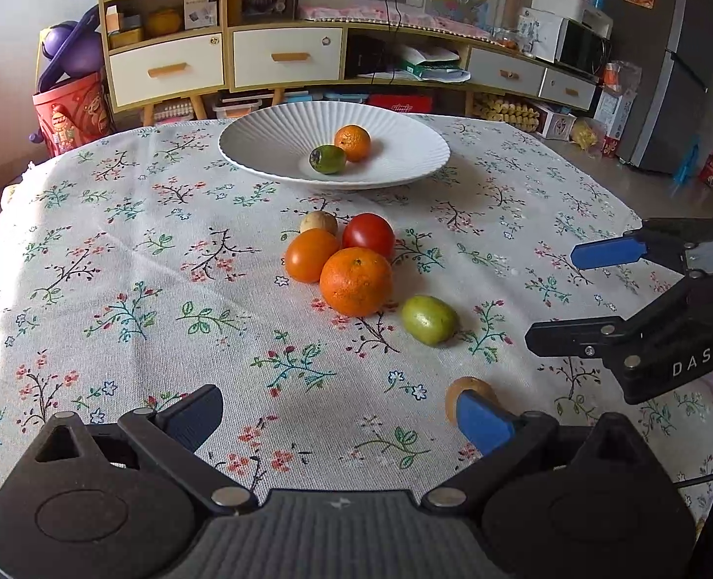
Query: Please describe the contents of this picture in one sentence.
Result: Black robotic grippers with blue pads are positioned at a table where small round fruits lie on a patterned cloth and in a white dish, with cabinets and household items in the background.
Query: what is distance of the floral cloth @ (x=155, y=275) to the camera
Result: approx. 21.3 cm
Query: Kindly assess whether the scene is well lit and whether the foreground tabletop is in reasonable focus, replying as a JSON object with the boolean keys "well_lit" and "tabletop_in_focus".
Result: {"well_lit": true, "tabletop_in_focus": true}
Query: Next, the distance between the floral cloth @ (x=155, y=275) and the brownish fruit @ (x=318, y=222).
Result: approx. 11.4 cm
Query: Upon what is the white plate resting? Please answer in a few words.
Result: On the floral tablecloth
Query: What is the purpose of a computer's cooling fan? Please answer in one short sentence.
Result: It moves air to carry heat away from the components.
